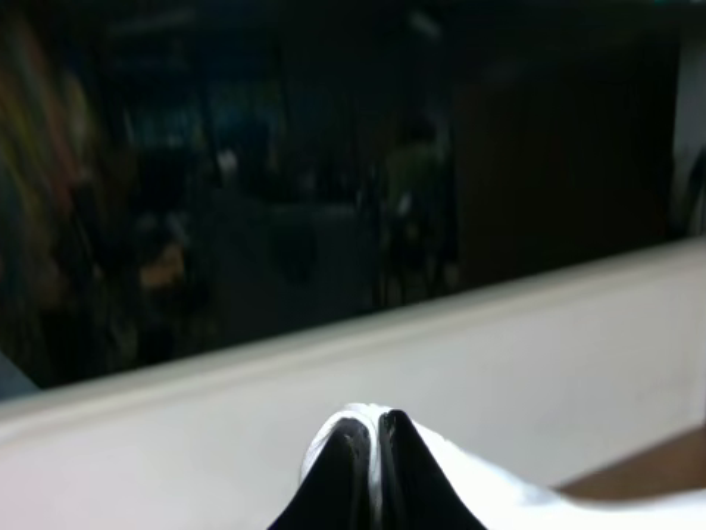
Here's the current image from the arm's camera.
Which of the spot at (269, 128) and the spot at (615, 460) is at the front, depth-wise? The spot at (269, 128)
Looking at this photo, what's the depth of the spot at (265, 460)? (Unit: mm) Roughly 630 millimeters
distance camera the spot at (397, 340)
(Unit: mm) Roughly 659 millimeters
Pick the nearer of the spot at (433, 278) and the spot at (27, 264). The spot at (27, 264)
